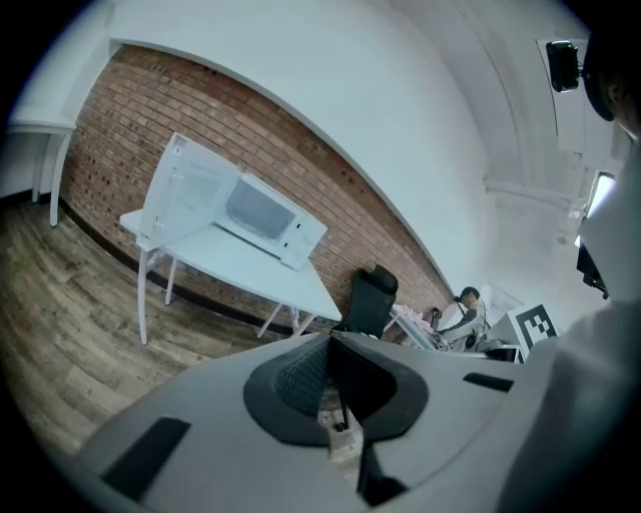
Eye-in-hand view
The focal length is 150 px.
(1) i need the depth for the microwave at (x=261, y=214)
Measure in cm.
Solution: 60.0
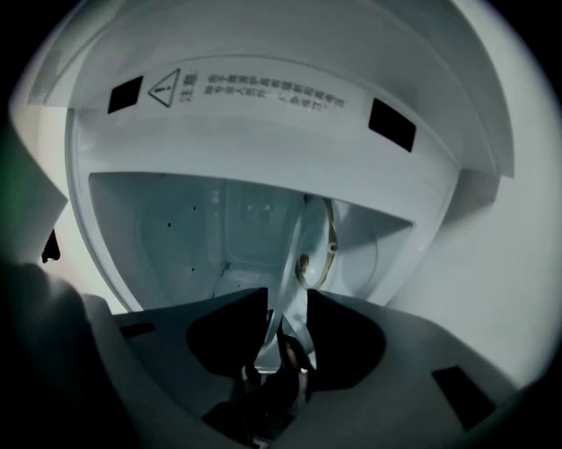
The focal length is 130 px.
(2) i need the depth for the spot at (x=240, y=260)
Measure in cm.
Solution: 34.5
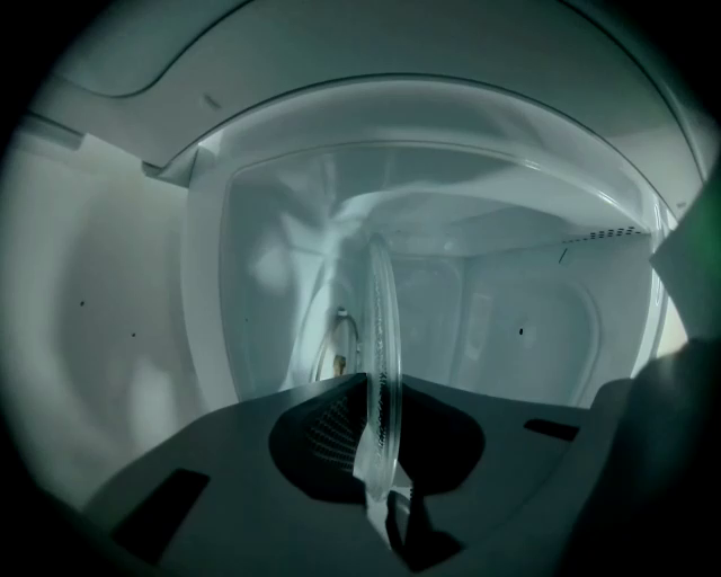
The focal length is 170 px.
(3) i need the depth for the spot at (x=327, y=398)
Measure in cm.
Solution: 6.8
